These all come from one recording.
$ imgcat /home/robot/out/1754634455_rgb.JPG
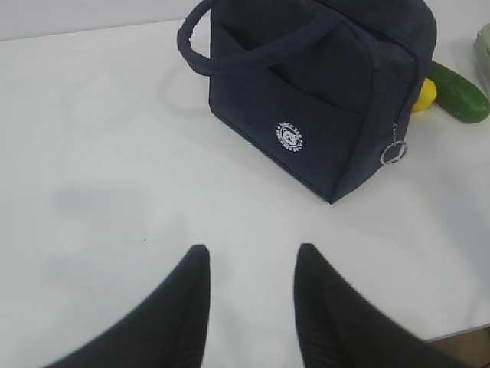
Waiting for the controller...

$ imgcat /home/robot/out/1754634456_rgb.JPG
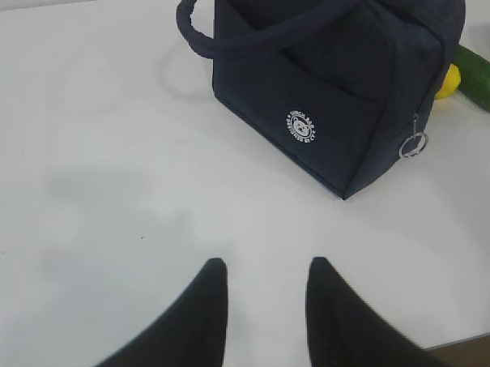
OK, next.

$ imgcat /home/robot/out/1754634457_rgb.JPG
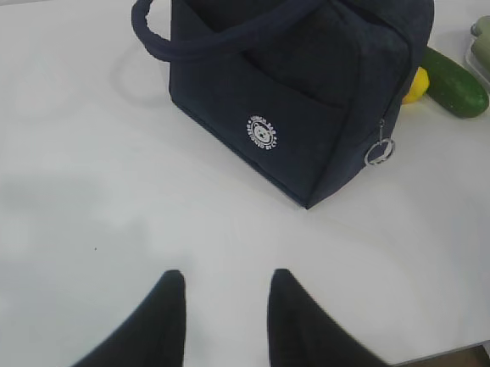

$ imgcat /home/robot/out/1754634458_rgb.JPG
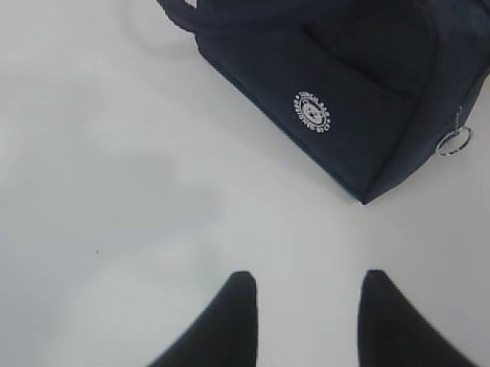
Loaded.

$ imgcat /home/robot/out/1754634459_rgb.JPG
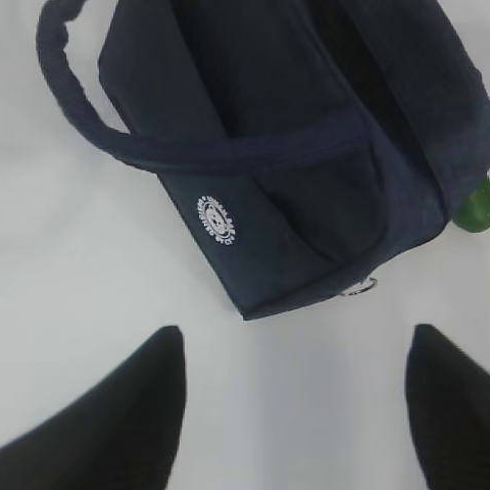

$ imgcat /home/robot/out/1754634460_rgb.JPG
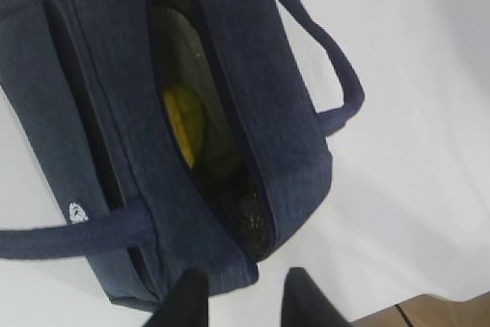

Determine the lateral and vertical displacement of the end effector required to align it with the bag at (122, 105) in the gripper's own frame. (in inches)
Go 2.2 in to the left and 1.2 in up.

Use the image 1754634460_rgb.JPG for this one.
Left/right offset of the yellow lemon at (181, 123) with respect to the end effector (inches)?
About 1.6 in to the left.

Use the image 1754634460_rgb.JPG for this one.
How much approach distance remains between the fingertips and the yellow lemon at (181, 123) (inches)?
About 7.7 in, forward only.

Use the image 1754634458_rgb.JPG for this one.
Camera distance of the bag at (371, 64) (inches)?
The depth is 11.7 in.

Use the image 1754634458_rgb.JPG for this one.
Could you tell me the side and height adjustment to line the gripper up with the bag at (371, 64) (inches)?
1.5 in to the right and 1.1 in up, roughly.

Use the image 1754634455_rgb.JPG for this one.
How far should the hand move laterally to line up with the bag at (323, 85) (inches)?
Maybe 2.4 in to the right.

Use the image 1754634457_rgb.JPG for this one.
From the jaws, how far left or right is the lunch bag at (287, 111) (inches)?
Should be 2.0 in to the right.

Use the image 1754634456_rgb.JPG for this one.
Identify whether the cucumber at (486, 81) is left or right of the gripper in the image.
I'd say right.

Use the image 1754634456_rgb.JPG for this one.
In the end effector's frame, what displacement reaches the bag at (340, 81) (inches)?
To get to the bag at (340, 81): 2.3 in to the right, 1.5 in up and 8.6 in forward.

